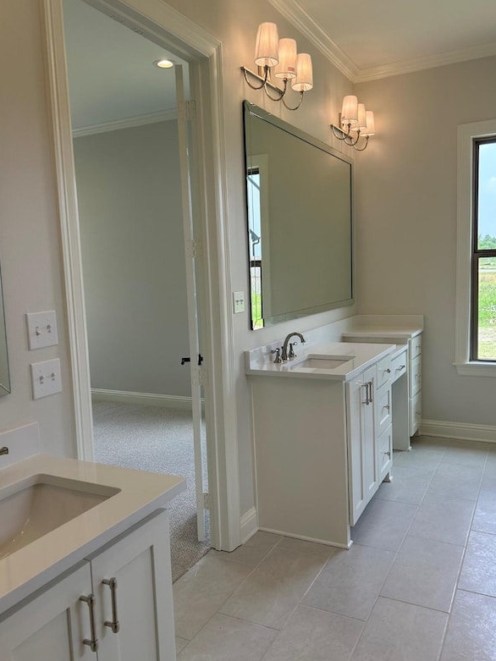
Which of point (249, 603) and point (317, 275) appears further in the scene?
point (317, 275)

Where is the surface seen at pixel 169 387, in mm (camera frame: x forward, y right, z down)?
(5225, -781, 565)

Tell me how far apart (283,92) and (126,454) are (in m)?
2.77

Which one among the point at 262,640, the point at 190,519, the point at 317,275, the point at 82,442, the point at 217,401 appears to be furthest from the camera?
the point at 317,275

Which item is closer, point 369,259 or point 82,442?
point 82,442

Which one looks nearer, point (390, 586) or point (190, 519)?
point (390, 586)

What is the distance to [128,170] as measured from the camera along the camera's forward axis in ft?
16.8

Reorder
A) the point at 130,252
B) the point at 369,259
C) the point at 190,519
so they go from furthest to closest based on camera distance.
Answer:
the point at 130,252 > the point at 369,259 > the point at 190,519

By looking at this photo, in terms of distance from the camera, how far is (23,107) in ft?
4.64

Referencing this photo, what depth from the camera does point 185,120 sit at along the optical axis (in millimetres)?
2405

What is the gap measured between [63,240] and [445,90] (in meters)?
3.39

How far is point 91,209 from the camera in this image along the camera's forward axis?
17.5 ft

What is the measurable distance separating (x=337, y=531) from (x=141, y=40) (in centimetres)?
310

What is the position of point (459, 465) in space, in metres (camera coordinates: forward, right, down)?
(3.51, 1.42, 0.91)

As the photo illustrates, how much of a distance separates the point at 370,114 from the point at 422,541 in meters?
2.96

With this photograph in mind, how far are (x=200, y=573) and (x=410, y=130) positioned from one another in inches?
134

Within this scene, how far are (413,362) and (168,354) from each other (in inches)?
95.0

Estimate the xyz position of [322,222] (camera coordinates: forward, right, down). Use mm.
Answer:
(3573, 516, -746)

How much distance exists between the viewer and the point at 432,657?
5.97 ft

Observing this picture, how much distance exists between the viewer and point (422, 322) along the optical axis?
4.08 m

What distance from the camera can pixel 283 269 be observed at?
303 cm

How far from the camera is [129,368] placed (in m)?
5.43

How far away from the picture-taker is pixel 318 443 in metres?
2.55
